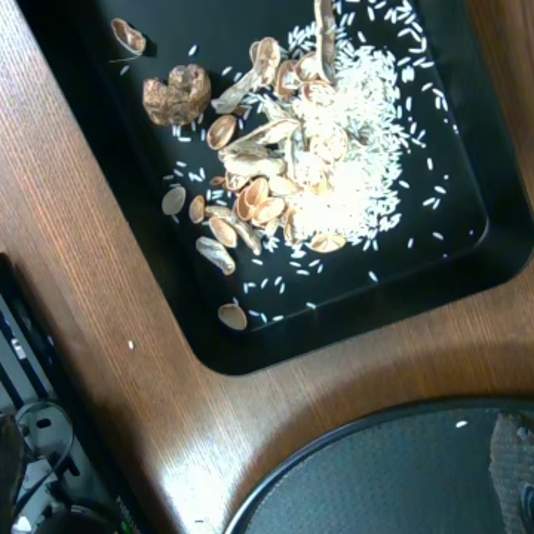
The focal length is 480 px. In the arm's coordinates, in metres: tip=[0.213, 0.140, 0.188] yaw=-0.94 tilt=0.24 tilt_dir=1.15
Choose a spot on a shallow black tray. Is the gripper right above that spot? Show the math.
Shallow black tray: at (439, 272)
Going straight down, the gripper lands at: (301, 244)
Error right in the image ≈ 0.081 m
Error up in the image ≈ -0.013 m
Image right, in the arm's axes = (cos(yaw), sin(yaw)) = (cos(-0.94), sin(-0.94)) = (0.590, -0.808)
Image up, in the arm's axes = (-sin(yaw), cos(yaw)) = (0.808, 0.590)
Move = error right × image right + error up × image up = 0.081 × (0.590, -0.808) + (-0.013) × (0.808, 0.590) = (0.037, -0.073) m
Target = tip + move = (0.213, 0.140) + (0.037, -0.073) = (0.250, 0.067) m
Length of the move = √(0.037² + (-0.073)²) = 0.082 m
Lined up (within 0.02 m)? 0.082 ≥ 0.02, so no
